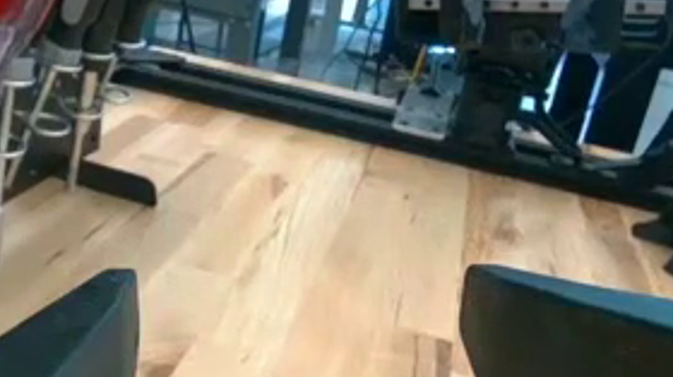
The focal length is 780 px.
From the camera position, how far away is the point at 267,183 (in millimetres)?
567

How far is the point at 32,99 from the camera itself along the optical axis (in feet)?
1.323

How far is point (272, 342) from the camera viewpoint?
1.290 ft

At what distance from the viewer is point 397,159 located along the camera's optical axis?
66.6 centimetres

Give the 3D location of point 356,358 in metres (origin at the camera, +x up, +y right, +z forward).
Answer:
(-0.085, 0.009, 0.397)

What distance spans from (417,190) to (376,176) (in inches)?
1.38

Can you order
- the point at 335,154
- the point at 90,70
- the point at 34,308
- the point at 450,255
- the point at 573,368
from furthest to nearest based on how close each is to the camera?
the point at 335,154 → the point at 450,255 → the point at 90,70 → the point at 34,308 → the point at 573,368

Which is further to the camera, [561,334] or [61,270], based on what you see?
[61,270]

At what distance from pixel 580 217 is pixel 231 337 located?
342 mm

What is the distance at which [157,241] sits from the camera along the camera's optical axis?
0.457m

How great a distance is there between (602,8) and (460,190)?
0.558 ft

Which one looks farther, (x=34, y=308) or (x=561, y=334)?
(x=34, y=308)

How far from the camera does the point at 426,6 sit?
0.586 m

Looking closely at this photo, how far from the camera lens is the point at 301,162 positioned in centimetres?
61.9

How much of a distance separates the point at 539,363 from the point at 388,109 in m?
0.668

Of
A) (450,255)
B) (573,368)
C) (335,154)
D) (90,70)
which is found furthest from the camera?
(335,154)

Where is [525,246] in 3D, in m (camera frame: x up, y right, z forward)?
(-0.040, 0.128, 0.562)

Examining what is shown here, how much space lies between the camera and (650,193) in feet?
2.295

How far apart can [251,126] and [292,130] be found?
3.6 centimetres

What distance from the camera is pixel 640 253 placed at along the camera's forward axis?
590 mm

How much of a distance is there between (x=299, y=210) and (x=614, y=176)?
30.9 cm

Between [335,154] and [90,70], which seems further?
[335,154]

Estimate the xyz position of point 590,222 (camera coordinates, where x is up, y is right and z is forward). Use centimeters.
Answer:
(-2.5, 19.1, 62.3)
